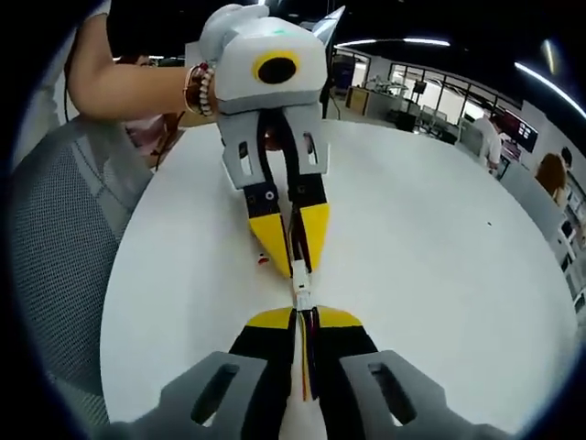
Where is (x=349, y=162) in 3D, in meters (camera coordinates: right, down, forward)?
(0.087, -0.108, 0.327)

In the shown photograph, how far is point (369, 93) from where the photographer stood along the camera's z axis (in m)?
3.793

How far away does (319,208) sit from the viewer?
5.38 inches

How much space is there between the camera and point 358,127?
1.745ft

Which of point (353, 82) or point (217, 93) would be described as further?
point (353, 82)

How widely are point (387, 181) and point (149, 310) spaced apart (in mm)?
359

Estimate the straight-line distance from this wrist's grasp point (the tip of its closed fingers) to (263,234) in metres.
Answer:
0.060

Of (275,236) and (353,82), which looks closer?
(275,236)

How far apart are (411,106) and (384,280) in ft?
18.698

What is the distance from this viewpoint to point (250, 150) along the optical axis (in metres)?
0.130

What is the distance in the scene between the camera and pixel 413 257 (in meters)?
0.184

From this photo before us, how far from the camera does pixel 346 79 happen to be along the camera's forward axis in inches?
178.44

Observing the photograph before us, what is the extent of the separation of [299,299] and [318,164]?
100mm

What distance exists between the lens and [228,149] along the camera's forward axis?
12.8cm

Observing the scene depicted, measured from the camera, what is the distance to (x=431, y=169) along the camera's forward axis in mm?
384

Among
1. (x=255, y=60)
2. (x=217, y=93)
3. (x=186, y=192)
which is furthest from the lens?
(x=186, y=192)

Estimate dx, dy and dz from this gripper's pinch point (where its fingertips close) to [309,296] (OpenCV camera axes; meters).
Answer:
(-0.005, -0.002, 0.007)

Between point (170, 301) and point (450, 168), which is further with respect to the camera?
point (450, 168)

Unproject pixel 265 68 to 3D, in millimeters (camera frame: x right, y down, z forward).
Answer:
(-20, -89, 84)

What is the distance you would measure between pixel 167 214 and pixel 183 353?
0.161m

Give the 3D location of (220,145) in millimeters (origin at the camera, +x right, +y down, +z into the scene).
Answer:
(-160, -156, 342)

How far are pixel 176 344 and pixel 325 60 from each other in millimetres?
222

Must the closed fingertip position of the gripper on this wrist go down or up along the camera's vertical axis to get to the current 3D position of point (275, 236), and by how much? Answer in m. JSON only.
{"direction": "up", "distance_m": 0.046}

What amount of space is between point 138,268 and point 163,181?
0.531ft

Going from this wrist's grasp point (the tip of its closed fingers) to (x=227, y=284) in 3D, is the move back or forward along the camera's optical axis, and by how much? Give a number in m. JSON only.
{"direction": "forward", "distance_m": 0.019}

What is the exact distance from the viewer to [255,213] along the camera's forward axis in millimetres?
129

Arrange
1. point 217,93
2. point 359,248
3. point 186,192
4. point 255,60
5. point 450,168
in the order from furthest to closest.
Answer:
point 450,168, point 186,192, point 359,248, point 217,93, point 255,60
